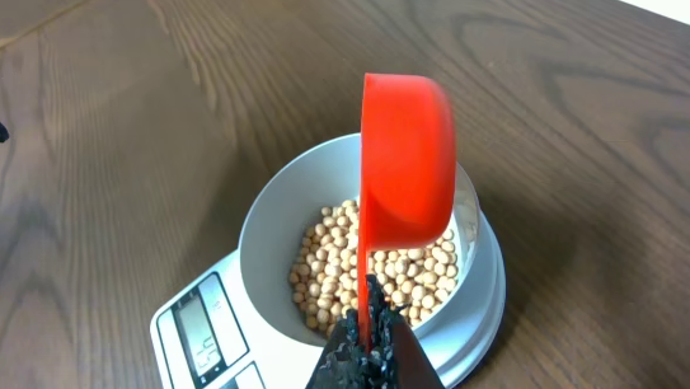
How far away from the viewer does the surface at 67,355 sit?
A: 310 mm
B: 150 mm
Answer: A
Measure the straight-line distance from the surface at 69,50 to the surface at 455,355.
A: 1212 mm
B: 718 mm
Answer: B
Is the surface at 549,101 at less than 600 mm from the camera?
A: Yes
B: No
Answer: A
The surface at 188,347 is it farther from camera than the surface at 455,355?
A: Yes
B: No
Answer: A
